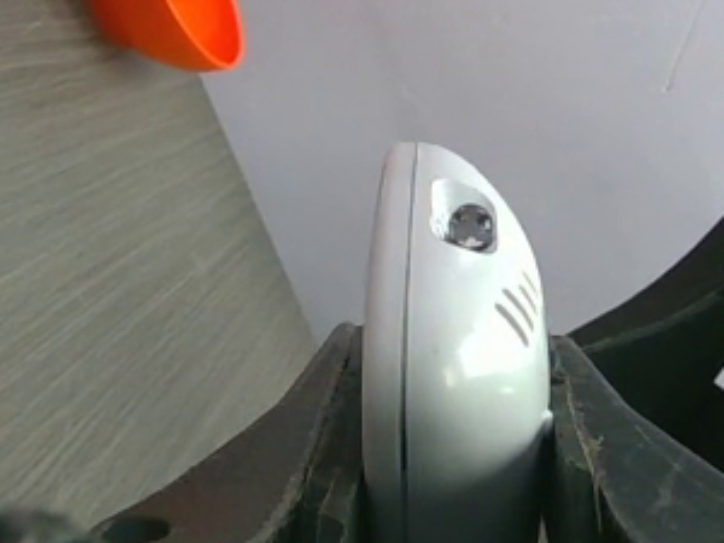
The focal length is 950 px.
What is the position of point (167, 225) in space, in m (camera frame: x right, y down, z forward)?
(-0.108, -0.026, 0.553)

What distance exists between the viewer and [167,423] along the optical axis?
47.9 centimetres

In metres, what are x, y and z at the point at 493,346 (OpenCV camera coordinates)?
(0.013, 0.007, 0.092)

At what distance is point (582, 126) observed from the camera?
2.215 ft

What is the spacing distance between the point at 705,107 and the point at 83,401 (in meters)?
0.47

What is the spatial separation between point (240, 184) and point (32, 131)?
23.3 cm

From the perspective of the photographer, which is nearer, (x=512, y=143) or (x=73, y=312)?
(x=73, y=312)

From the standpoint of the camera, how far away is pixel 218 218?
0.62 m

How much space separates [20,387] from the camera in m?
0.39

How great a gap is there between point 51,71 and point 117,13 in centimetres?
6.2

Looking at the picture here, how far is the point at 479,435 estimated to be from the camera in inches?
3.52

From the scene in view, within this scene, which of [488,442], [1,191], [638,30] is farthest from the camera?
[638,30]

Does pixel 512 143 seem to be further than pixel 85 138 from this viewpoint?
Yes

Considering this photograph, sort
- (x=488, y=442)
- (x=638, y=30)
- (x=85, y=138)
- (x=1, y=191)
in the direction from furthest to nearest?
(x=638, y=30) → (x=85, y=138) → (x=1, y=191) → (x=488, y=442)

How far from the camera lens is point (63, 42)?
0.51 m

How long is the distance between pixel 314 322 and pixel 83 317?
31.6 centimetres

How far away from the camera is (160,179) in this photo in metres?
0.56

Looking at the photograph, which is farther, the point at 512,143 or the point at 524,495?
the point at 512,143

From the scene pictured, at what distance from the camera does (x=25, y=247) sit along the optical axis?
421 mm

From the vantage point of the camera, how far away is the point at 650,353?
222mm

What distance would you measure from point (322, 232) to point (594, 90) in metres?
0.23

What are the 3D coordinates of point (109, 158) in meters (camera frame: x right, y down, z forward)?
(-0.131, -0.060, 0.516)
